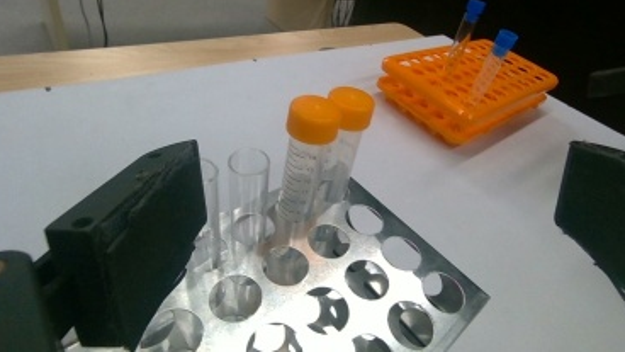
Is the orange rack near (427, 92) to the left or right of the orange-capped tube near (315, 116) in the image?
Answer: right
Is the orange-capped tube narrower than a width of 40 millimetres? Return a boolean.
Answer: True
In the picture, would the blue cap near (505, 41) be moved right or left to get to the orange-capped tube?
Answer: left
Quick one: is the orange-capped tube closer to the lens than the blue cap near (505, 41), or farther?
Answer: closer
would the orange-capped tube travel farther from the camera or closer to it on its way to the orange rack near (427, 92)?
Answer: farther
